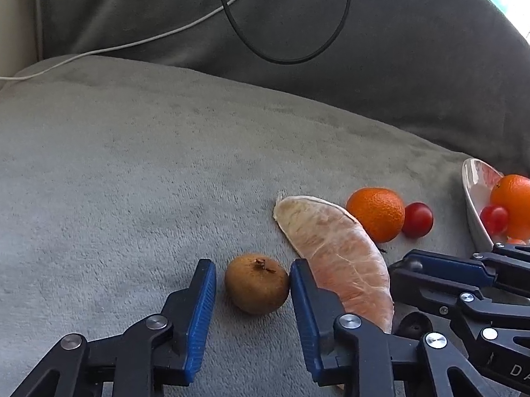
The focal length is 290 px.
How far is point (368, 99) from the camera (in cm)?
28.7
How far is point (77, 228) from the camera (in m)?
0.120
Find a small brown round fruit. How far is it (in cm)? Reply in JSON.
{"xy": [257, 284], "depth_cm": 11.1}
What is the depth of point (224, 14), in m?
0.215
